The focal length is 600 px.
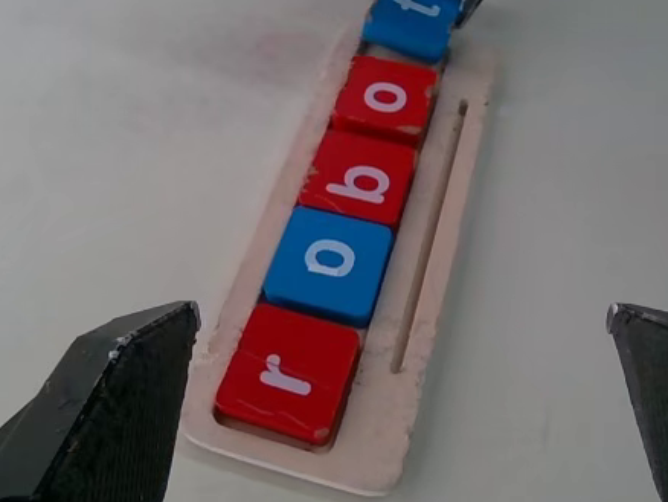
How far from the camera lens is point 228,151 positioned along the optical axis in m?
0.207

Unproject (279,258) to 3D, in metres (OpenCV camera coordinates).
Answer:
(-0.015, 0.002, 0.172)

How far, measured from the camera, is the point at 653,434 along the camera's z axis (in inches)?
3.39

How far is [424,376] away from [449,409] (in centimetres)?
1.1

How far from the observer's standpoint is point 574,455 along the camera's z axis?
0.152 m

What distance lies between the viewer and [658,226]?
0.623 ft

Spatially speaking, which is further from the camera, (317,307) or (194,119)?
(194,119)

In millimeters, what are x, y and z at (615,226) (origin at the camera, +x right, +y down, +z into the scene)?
(90, -8, 190)

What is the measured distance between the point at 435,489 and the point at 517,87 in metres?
0.147

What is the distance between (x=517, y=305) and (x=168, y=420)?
11.8cm

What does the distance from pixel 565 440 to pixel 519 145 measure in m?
0.101

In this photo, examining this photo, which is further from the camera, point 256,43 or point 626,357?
point 256,43

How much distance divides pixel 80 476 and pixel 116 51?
0.204 m

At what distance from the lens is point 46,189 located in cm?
19.7

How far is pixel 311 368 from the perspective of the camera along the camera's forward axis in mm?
154

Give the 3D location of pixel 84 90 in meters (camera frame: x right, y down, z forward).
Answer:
(-0.089, -0.057, 0.221)

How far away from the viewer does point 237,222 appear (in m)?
0.192

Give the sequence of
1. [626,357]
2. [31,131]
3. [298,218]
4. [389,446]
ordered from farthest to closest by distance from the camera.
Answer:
[31,131] → [298,218] → [389,446] → [626,357]

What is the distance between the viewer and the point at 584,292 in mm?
177

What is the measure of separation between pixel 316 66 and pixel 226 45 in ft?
0.118

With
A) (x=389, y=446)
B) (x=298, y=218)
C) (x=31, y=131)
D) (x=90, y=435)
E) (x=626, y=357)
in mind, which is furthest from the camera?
(x=31, y=131)

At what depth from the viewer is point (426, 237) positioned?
182 mm

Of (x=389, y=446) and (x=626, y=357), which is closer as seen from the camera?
(x=626, y=357)
